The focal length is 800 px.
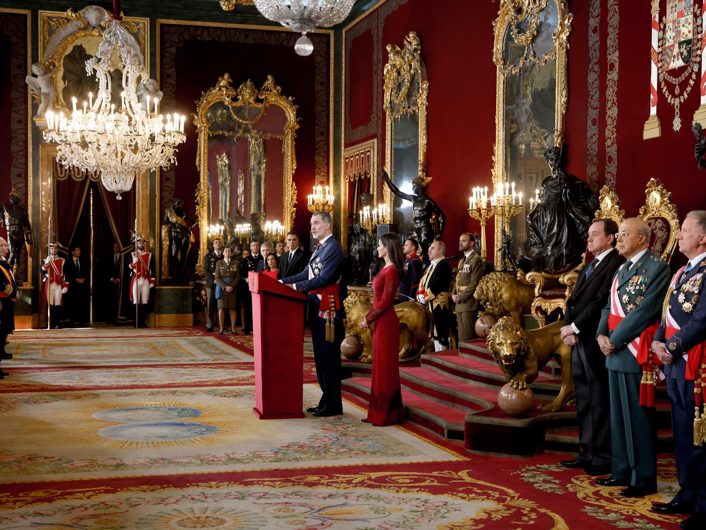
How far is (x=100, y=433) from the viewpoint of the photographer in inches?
238

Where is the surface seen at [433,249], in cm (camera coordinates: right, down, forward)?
(92, -18, 913)

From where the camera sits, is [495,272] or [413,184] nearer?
[495,272]

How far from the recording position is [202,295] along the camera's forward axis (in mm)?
15648

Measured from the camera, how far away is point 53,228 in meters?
15.3

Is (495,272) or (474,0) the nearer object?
(495,272)

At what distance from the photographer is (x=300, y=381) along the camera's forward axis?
6681 millimetres

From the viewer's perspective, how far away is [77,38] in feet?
50.4

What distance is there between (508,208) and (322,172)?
7.34 meters

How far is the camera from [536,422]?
5.53 meters

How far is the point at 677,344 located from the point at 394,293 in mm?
2745

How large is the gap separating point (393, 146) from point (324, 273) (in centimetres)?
742

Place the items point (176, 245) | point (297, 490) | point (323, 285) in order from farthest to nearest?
point (176, 245)
point (323, 285)
point (297, 490)

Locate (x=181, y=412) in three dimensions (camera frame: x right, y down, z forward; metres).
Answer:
(-1.49, 1.28, 6.88)

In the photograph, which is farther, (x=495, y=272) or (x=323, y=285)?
(x=495, y=272)

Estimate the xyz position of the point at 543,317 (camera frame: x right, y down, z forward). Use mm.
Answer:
(1935, 532, 8135)

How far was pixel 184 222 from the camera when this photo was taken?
15.6 meters

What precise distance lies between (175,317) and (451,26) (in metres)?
7.71

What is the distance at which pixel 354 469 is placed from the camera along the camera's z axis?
16.7 feet

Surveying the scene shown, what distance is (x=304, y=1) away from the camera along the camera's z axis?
248 inches

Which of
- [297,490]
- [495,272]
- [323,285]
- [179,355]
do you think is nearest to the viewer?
[297,490]

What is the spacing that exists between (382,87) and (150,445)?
989cm

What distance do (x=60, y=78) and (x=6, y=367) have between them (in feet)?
24.7
